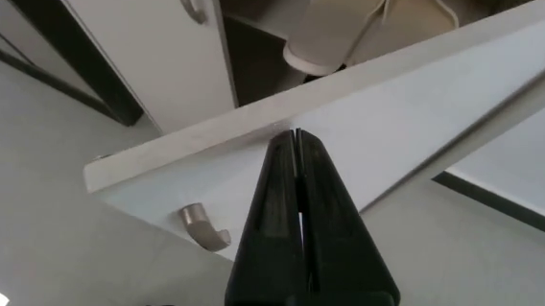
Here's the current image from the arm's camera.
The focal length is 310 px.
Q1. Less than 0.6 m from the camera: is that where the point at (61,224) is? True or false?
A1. False

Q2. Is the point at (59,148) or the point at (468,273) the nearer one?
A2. point at (468,273)

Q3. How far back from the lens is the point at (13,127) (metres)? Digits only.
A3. 1.191

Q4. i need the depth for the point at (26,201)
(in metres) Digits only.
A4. 1.072

